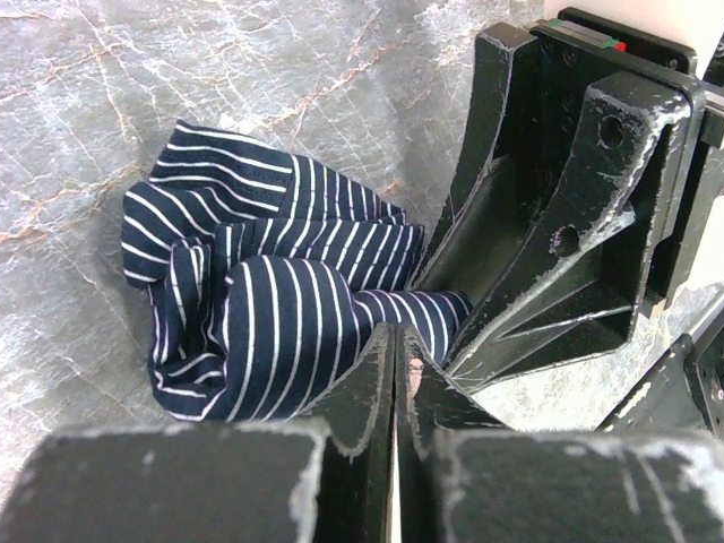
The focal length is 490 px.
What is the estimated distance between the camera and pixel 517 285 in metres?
0.149

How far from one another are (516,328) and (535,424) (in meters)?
0.117

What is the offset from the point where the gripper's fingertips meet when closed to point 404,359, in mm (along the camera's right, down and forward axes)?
(-1, 1, -39)

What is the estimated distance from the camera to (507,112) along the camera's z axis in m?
0.151

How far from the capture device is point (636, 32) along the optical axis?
12.5 centimetres

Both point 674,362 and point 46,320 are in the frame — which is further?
point 674,362

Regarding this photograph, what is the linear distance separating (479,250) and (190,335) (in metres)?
0.102

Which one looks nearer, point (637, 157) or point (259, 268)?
point (637, 157)

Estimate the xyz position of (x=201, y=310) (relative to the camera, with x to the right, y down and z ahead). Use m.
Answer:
(-0.047, 0.012, 0.149)

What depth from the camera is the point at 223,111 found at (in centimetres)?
17.9

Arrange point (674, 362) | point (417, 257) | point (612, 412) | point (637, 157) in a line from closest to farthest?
1. point (637, 157)
2. point (417, 257)
3. point (612, 412)
4. point (674, 362)

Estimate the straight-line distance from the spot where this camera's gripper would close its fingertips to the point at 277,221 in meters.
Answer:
0.056

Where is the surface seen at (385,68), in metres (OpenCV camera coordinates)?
(0.011, -0.092, 0.222)

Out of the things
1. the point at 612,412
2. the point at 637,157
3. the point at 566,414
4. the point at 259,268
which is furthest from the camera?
the point at 612,412

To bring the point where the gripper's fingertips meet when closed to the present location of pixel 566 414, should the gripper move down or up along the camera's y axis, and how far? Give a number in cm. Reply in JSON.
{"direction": "down", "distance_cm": 6.1}

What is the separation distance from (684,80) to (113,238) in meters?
0.163

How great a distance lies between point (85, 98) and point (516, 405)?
0.728 feet

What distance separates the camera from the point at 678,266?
15.3cm

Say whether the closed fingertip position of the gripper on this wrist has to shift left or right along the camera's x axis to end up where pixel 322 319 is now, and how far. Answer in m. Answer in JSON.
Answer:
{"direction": "left", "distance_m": 0.021}

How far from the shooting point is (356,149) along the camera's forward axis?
0.684ft

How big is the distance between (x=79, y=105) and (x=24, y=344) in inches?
2.83

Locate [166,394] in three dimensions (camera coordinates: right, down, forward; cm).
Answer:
(-5.3, 3.4, 13.8)

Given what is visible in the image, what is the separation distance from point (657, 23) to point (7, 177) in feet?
0.591

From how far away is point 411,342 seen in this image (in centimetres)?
12.2

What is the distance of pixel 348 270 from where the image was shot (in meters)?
0.179

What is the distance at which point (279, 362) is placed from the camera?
5.19 inches

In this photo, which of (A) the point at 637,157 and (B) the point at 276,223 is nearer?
(A) the point at 637,157
